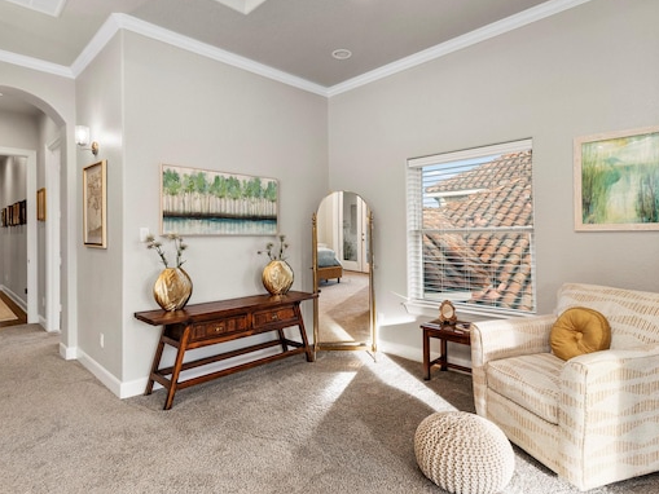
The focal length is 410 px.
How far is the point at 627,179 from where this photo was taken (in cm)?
273

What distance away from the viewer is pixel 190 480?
211 centimetres

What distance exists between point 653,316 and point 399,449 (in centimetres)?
158

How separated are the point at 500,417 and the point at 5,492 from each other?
261cm

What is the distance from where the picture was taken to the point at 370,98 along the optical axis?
4.33 metres

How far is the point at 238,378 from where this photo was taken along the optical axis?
3556 mm

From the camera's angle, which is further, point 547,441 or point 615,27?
point 615,27

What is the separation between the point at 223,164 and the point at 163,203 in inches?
27.4

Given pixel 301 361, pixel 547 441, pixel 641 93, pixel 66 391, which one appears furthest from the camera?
pixel 301 361

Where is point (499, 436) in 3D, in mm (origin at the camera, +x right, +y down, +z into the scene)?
(807, 902, 2004)

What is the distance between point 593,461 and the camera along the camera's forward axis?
6.44 feet

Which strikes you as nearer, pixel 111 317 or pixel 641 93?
pixel 641 93

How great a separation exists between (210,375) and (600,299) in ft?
8.86

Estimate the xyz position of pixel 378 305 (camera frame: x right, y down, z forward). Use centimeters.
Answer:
(51, 61, 433)

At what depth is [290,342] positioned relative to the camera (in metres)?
4.00

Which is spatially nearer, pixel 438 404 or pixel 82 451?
pixel 82 451

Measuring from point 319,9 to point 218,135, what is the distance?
54.4 inches

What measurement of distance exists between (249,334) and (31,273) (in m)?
4.05

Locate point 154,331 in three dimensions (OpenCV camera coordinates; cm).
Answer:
(-141, 68, 333)

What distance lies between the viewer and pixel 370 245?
4219 mm

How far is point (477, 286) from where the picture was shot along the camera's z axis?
3.61 m

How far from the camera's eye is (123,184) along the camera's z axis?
314cm

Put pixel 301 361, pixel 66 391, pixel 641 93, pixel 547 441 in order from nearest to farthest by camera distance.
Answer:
1. pixel 547 441
2. pixel 641 93
3. pixel 66 391
4. pixel 301 361
